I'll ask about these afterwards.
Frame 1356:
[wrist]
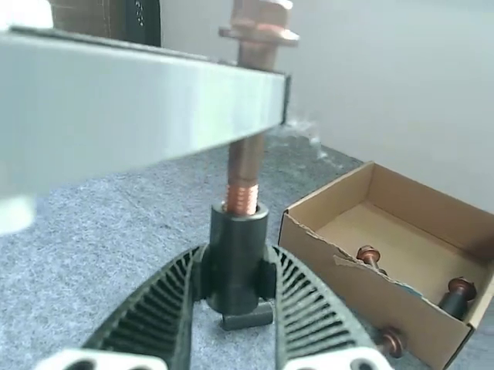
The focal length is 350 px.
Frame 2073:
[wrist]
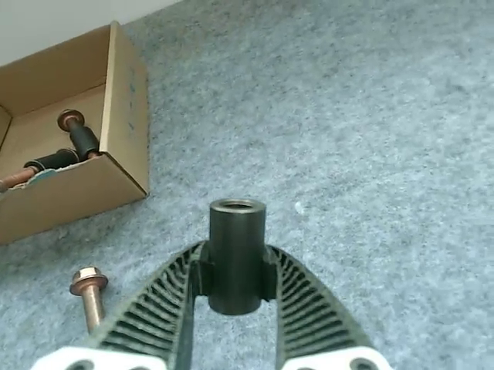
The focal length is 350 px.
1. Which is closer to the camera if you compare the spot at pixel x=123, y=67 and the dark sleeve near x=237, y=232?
The dark sleeve near x=237, y=232.
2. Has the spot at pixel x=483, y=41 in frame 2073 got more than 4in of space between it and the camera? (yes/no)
Yes.
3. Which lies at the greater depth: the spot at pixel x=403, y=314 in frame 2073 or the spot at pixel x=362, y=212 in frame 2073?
The spot at pixel x=362, y=212 in frame 2073.
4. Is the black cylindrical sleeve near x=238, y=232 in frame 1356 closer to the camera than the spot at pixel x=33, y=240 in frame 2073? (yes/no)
Yes.
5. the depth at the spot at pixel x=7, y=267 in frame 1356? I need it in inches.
10.8in.
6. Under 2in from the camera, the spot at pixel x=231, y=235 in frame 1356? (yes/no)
No.
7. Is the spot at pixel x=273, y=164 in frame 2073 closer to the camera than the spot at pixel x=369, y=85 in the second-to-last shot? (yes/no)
Yes.
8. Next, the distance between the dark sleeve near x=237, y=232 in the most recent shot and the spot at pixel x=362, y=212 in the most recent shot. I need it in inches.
4.3in.
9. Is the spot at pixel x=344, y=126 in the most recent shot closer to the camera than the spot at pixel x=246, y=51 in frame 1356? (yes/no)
No.
